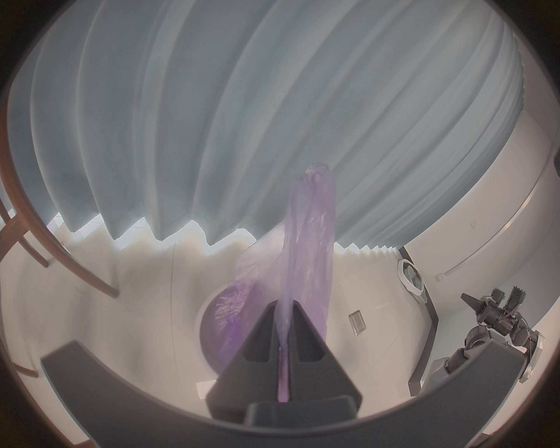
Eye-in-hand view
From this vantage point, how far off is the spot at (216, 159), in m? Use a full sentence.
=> From the lens, the spot at (216, 159) is about 0.315 m away.
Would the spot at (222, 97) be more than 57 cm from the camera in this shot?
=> No.
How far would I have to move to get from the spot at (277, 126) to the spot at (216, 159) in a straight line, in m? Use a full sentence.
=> The spot at (216, 159) lies at a distance from the spot at (277, 126) of about 0.155 m.
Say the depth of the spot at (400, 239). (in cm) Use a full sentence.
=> The spot at (400, 239) lies at roughly 117.4 cm from the camera.
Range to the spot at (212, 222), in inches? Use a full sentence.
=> The spot at (212, 222) is at a depth of 17.5 in.
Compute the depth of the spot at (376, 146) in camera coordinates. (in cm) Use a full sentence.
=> The camera sees the spot at (376, 146) at a depth of 38.6 cm.
